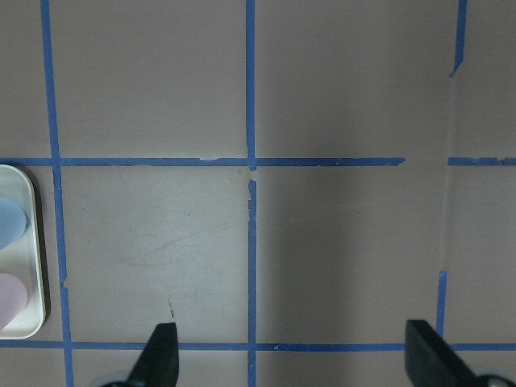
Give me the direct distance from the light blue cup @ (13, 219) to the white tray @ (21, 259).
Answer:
Approx. 6.0 centimetres.
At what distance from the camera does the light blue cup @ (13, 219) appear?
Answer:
Approx. 44.6 centimetres.
